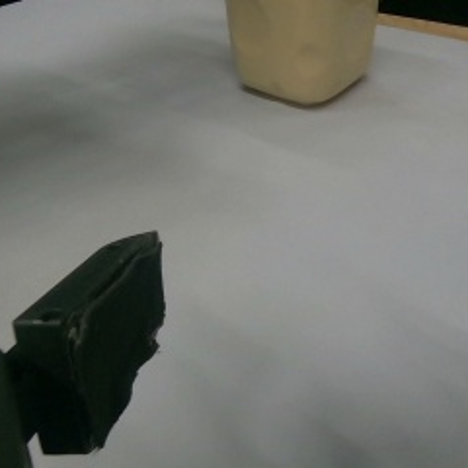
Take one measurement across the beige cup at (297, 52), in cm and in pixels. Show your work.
Physical size ≈ 9.4 cm
Edges: (234, 52), (369, 52)
Apparent size = 369 - 234 = 135 px
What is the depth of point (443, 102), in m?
0.292
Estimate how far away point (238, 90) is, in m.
0.318
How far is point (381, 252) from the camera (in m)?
0.193
